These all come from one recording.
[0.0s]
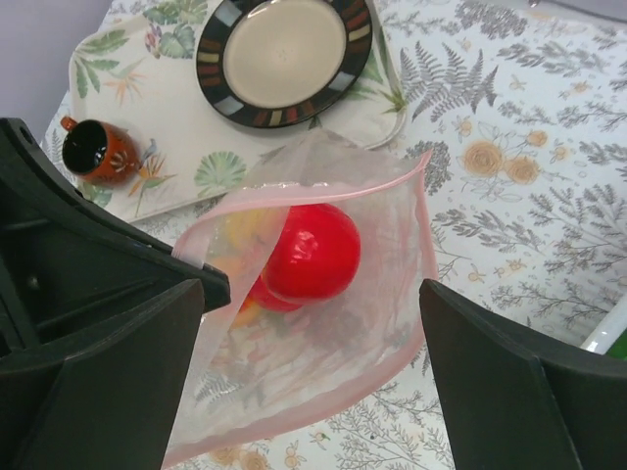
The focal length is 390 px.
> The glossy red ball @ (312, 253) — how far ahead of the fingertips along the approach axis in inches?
3.6 in.
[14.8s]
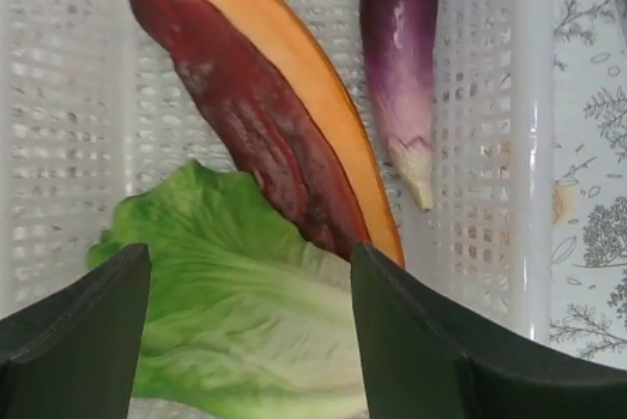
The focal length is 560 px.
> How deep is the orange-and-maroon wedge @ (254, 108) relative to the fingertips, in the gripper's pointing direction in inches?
6.4 in.
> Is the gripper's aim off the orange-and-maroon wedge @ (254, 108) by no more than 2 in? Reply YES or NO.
NO.
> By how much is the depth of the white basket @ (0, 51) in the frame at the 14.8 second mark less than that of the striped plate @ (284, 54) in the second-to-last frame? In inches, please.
8.3 in.
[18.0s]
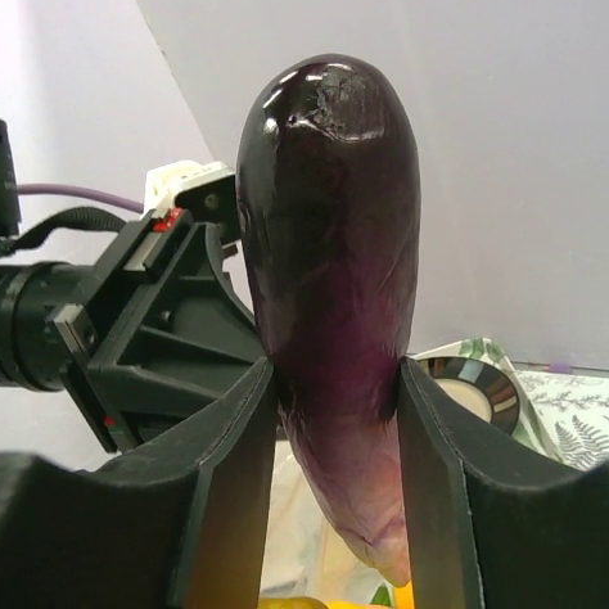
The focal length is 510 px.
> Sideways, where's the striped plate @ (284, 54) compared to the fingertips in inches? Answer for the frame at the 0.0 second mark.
Left by 1.5 in.
